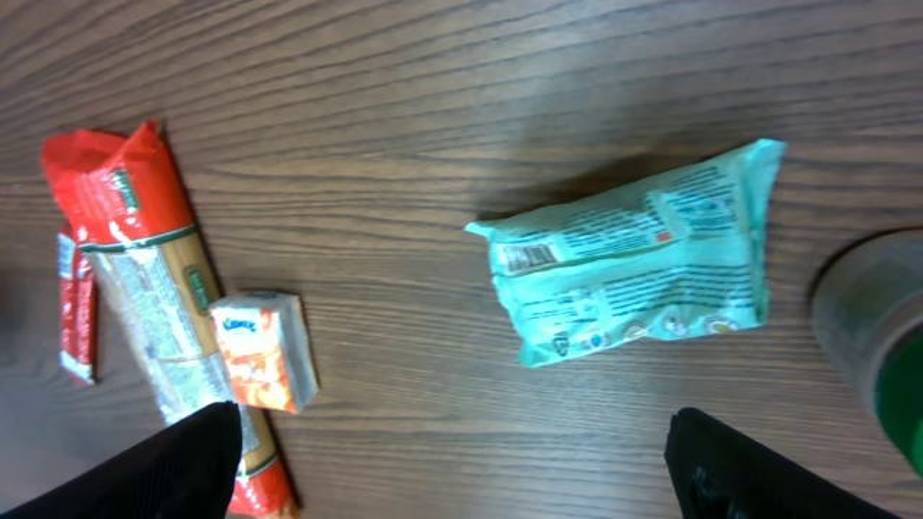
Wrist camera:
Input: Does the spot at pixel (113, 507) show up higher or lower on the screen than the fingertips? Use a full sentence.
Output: The spot at pixel (113, 507) is lower in the photo.
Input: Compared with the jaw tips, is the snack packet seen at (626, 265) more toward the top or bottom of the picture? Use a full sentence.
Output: The snack packet seen at (626, 265) is nearer the top of the picture than the jaw tips.
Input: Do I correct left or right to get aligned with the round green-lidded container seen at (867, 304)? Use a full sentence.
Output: Relative to the end effector, the round green-lidded container seen at (867, 304) falls on the right.
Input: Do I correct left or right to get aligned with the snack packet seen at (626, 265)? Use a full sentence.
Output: Relative to the end effector, the snack packet seen at (626, 265) falls on the right.
